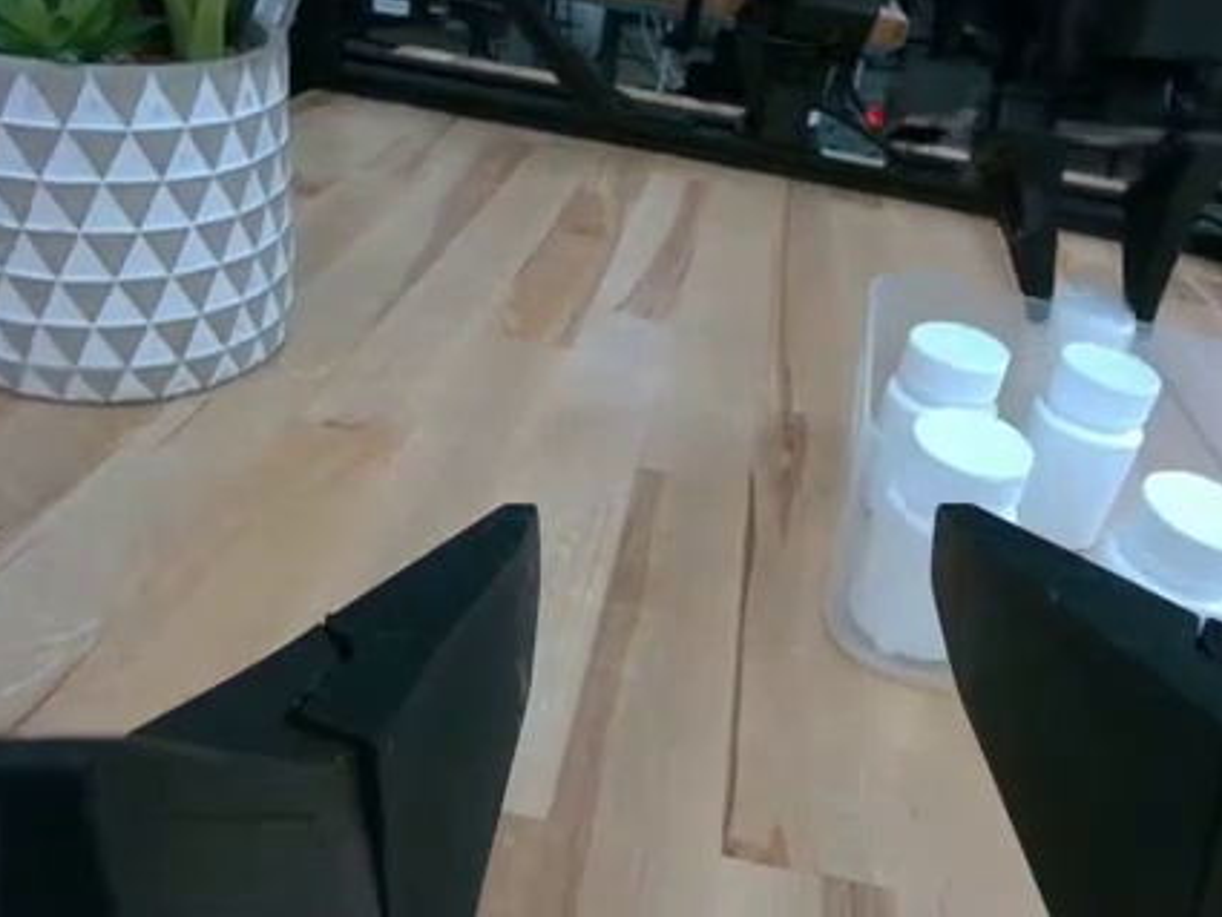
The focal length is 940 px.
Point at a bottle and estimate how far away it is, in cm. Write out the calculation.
Location: (1088, 415)
Edges: (1026, 419), (1131, 466)
Size in pixels = sqrt((1131 - 1026)**2 + (466 - 419)**2) = 115 px
Real size ~ 3.9 cm
Depth = focal length * real size / size in pixels = 940 * 3.9 / 115 = 31.9 cm
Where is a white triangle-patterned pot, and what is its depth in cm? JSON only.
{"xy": [90, 173], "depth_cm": 29.9}
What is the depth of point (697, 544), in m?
0.334
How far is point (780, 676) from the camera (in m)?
0.286
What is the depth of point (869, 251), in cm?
62.6
